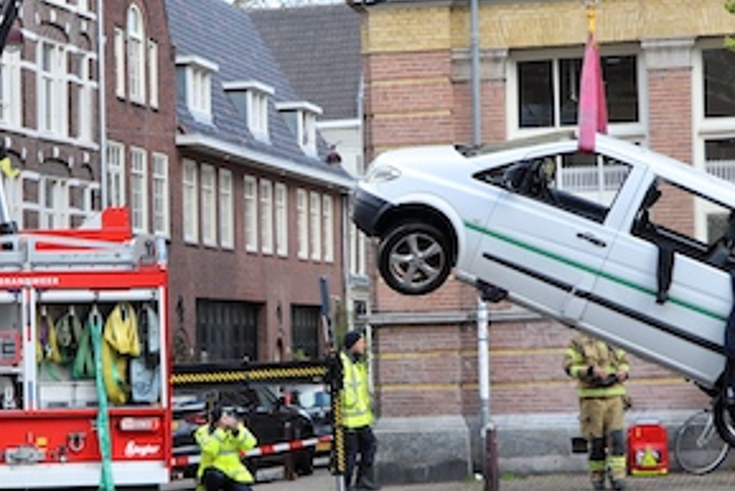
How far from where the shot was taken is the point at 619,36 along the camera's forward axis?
20.1 m

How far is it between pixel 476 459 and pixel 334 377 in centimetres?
339

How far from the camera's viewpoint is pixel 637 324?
15.4 m

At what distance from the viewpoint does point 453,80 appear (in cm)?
2025

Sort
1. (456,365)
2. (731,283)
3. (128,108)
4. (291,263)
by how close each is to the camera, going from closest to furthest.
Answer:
(731,283) → (456,365) → (128,108) → (291,263)

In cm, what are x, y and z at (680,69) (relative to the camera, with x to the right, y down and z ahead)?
(318, -178, 2010)

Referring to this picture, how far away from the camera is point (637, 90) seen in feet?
66.8

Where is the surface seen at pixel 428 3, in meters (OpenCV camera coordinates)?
(0.62, -2.49, 20.20)

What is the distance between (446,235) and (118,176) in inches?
1245

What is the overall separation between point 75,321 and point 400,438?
5092 mm

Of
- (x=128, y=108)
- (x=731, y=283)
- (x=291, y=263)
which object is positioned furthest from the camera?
(x=291, y=263)

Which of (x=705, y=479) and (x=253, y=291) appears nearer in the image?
(x=705, y=479)

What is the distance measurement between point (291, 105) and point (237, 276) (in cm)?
755

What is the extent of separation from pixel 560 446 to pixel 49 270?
6313 mm

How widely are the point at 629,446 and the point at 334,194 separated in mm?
43836

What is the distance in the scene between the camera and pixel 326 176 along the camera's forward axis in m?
59.4

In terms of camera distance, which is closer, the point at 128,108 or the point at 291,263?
the point at 128,108

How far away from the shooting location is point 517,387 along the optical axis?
1983 cm

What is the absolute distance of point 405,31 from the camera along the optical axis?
66.4 ft

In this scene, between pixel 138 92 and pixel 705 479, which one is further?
pixel 138 92

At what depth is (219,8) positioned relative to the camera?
5722cm

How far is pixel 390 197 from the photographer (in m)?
15.4

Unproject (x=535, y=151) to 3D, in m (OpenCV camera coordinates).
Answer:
(1.31, -0.73, 15.34)
